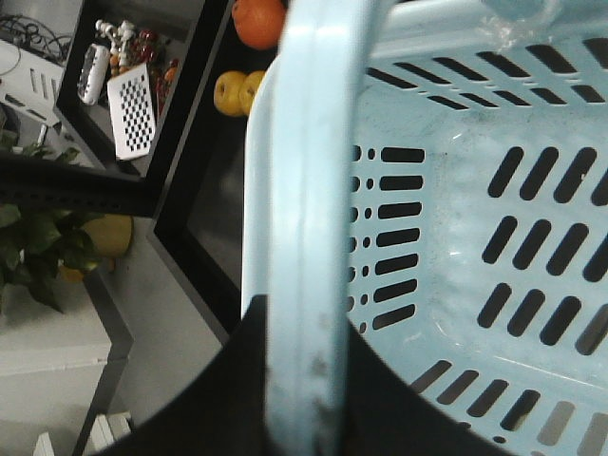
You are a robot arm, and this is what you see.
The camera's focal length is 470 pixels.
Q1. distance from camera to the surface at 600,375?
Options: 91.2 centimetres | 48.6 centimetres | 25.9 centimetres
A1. 25.9 centimetres

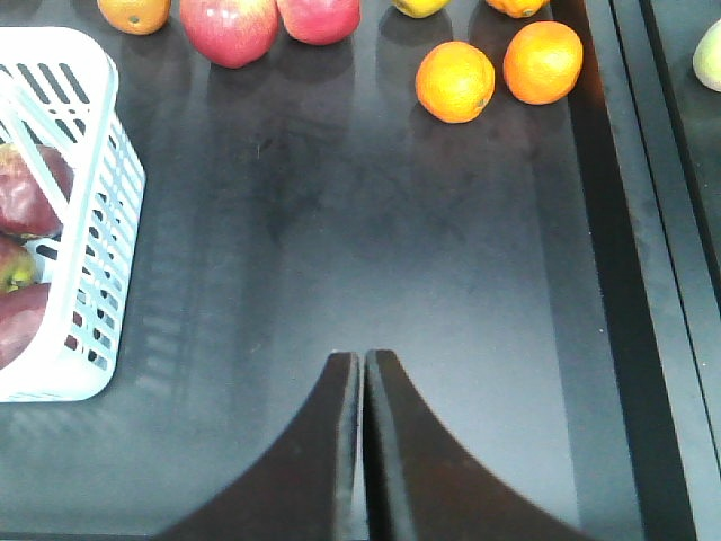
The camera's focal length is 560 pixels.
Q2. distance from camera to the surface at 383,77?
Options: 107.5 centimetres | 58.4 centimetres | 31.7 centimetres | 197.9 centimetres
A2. 58.4 centimetres

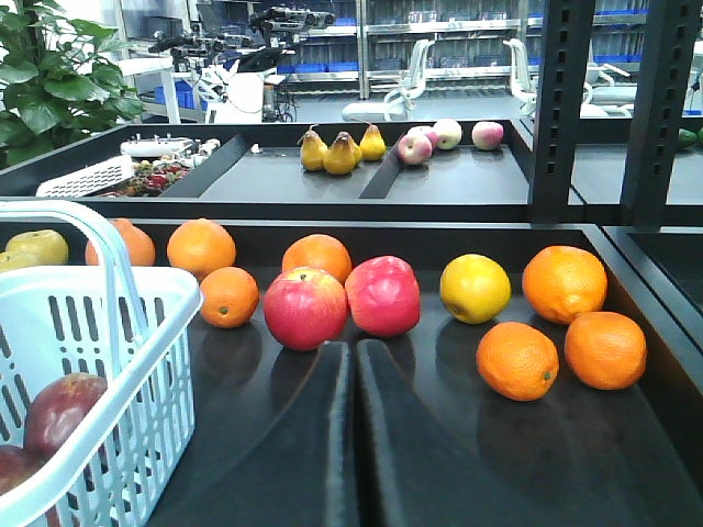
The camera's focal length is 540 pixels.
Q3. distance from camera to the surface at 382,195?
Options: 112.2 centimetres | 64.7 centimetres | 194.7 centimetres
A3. 112.2 centimetres

